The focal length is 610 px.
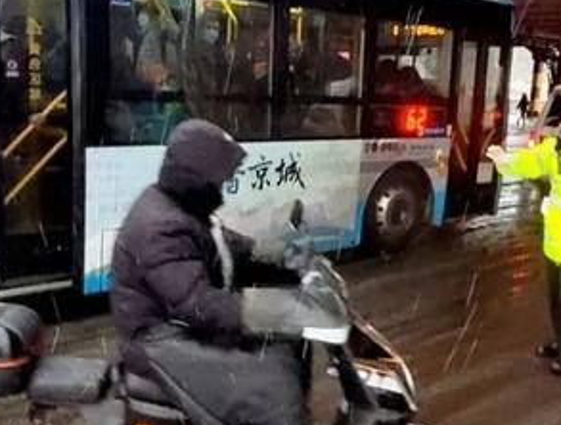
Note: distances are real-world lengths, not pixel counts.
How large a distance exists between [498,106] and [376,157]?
266cm

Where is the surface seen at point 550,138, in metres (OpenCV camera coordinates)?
(1.96, -0.55, 4.34)

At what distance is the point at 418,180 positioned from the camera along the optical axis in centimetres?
767

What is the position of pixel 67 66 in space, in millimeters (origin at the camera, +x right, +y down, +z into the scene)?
(-1709, -1203, 4909)

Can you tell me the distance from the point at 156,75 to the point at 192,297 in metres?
3.25

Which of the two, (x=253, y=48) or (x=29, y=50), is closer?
(x=29, y=50)

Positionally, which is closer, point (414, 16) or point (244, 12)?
point (244, 12)

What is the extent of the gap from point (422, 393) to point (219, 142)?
2.77 metres

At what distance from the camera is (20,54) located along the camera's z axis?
4745 millimetres

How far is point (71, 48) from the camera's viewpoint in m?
4.88

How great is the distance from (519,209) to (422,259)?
386 centimetres

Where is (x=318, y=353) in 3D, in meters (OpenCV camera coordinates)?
(0.29, 0.96, 4.62)

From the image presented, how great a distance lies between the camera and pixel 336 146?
659 cm

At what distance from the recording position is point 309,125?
632 centimetres

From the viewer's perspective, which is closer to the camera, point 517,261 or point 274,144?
point 274,144

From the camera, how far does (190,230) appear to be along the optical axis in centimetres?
251

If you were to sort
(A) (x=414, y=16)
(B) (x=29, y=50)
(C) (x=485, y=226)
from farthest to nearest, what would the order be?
1. (C) (x=485, y=226)
2. (A) (x=414, y=16)
3. (B) (x=29, y=50)

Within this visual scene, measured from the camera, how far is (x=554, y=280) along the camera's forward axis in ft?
15.1

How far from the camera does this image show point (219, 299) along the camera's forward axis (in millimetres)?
2462

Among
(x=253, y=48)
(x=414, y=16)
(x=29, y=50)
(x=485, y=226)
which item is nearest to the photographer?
(x=29, y=50)

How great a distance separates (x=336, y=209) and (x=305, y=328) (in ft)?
14.4

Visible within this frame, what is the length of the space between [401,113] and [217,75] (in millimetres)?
2570

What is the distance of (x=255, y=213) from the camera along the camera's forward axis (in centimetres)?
604
